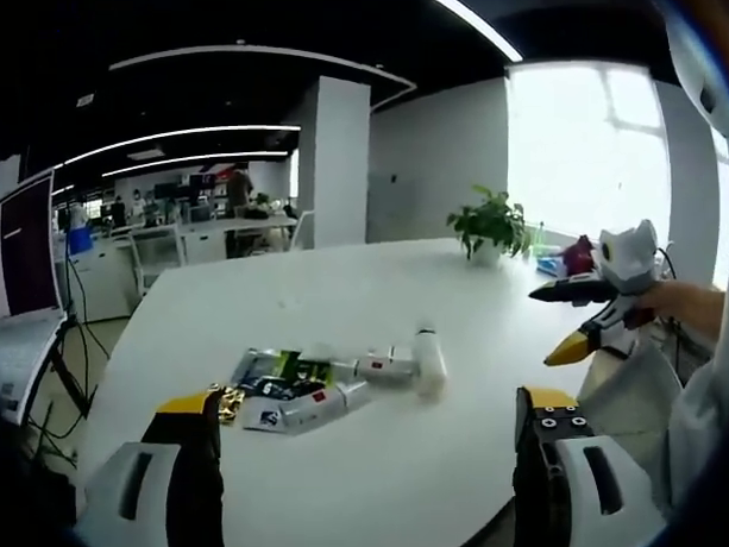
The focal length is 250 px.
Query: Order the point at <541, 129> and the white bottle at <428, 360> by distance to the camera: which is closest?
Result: the white bottle at <428, 360>
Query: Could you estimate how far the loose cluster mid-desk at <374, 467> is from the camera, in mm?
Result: 216 millimetres
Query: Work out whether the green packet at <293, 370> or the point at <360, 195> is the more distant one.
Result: the point at <360, 195>
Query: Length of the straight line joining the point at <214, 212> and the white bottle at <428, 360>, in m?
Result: 4.372 metres
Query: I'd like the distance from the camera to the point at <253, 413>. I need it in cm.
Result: 27.6 centimetres
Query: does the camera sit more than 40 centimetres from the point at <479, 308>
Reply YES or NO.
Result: YES
